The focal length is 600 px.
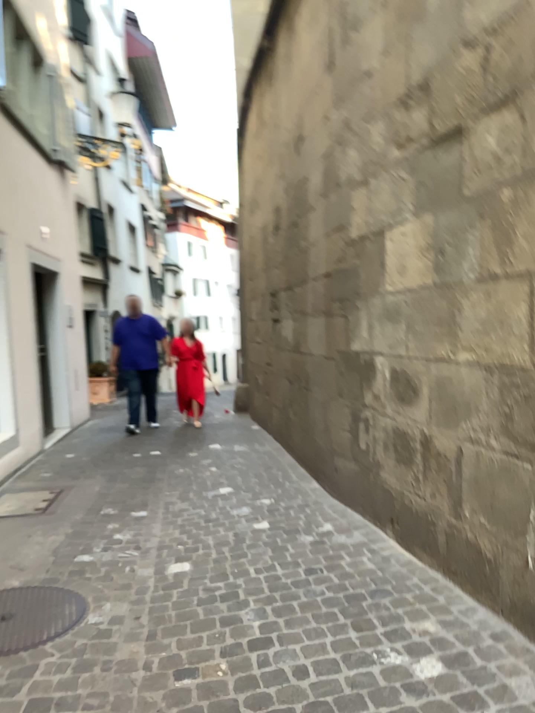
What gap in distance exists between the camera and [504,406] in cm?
238

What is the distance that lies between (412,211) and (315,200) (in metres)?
1.48

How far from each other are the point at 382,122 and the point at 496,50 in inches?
44.0

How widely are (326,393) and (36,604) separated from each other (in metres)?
2.34

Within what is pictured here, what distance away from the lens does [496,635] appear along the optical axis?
7.55ft

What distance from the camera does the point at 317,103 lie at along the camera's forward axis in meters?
4.38

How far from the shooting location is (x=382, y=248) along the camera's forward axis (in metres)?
3.45

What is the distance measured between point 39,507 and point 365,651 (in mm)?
2867

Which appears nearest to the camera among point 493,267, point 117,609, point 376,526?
point 493,267

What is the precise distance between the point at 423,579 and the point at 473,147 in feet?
6.41

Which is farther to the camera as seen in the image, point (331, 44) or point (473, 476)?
point (331, 44)

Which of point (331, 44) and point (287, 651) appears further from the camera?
point (331, 44)

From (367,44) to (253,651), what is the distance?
322 centimetres

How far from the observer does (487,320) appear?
8.12ft

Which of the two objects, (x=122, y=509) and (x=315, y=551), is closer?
(x=315, y=551)

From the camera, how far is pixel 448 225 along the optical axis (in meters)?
2.81

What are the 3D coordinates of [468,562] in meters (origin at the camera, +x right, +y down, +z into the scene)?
(0.88, 0.94, 2.63)

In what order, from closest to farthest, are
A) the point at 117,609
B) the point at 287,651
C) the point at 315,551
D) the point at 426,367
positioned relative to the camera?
the point at 287,651
the point at 117,609
the point at 426,367
the point at 315,551

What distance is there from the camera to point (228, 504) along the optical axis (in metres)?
4.27

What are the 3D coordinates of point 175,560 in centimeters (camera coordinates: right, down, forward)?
(-49, 115, 327)

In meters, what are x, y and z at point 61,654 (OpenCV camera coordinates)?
(-0.81, 1.21, 2.38)

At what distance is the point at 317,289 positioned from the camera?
14.6 feet

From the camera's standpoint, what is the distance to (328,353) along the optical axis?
425cm
